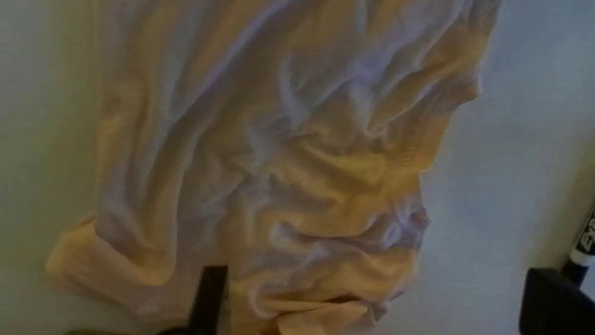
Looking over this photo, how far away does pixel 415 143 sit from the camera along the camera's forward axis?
427mm

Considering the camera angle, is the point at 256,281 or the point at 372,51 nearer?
the point at 372,51

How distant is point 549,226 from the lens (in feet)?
1.493

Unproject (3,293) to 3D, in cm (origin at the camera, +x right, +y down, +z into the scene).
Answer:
(-26.6, 11.4, 47.8)

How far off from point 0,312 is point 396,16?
0.426 m

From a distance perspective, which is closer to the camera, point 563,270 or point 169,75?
point 169,75

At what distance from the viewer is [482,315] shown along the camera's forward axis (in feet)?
1.595

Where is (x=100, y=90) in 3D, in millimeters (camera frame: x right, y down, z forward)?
(-147, -57, 408)

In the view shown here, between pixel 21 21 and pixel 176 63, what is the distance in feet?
0.385

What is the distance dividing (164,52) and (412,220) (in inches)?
9.18

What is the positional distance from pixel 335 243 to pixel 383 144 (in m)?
0.093

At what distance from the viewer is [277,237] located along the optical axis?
17.75 inches

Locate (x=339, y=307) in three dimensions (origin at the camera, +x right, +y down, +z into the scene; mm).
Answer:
(37, 122, 471)

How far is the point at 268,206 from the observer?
444 mm

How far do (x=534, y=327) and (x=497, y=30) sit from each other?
293 millimetres

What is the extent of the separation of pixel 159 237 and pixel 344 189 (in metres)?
0.155

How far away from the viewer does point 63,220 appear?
1.484 feet

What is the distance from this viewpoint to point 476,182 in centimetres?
44.1

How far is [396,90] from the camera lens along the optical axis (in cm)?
41.1

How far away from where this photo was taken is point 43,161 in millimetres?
435

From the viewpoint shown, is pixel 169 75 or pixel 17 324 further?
pixel 17 324
